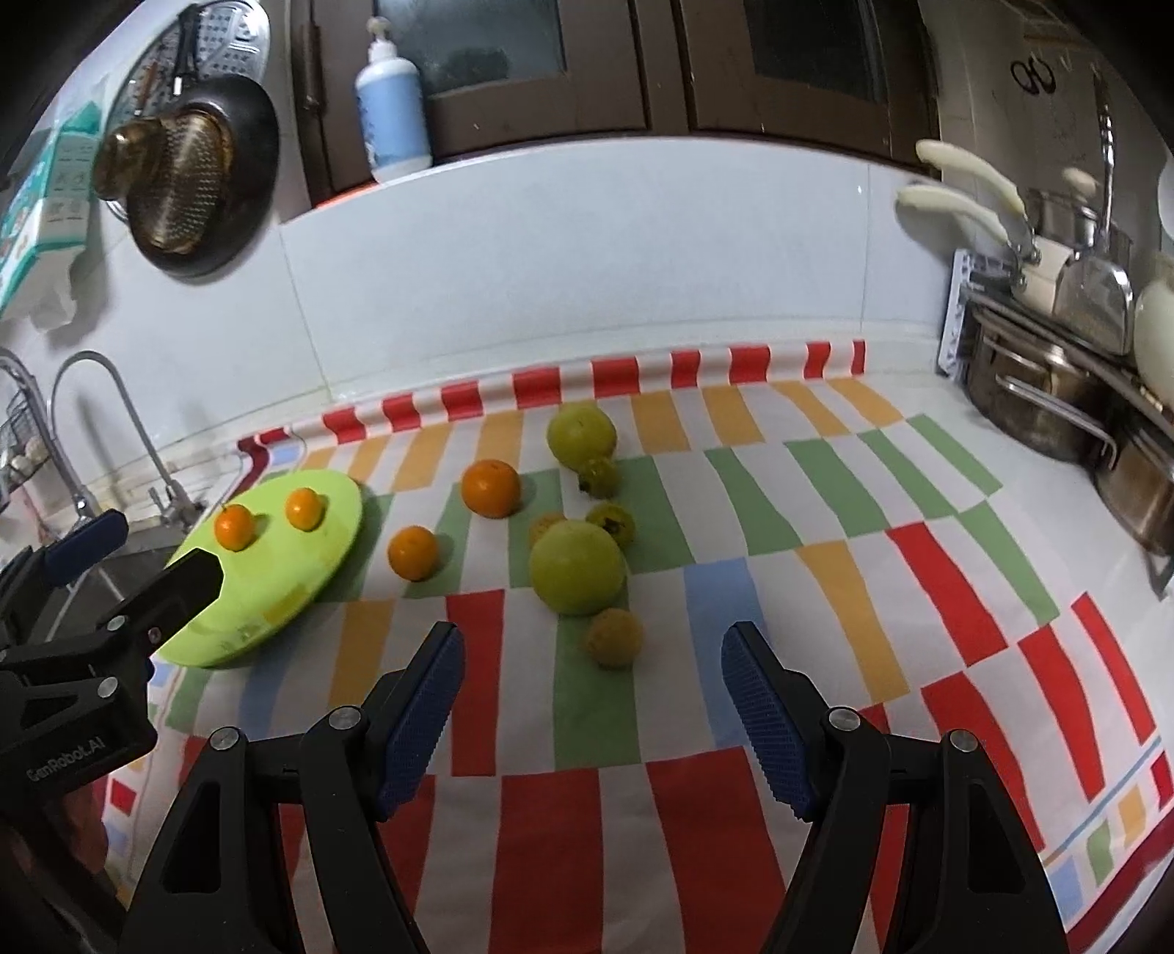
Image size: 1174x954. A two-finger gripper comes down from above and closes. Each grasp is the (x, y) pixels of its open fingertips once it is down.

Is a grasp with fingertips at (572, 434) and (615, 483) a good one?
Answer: No

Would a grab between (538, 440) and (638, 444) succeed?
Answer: Yes

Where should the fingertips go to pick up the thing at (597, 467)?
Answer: [[555, 471], [630, 443]]

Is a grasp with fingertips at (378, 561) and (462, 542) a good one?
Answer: Yes

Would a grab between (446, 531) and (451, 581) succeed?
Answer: No

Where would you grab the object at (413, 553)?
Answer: [[381, 582], [455, 543]]

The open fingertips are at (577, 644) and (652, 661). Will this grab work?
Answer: Yes

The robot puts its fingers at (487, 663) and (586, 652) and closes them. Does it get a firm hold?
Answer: No

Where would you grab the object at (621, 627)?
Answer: [[565, 652], [666, 640]]

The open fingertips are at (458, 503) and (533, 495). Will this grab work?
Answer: Yes

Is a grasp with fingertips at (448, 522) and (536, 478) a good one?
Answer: Yes

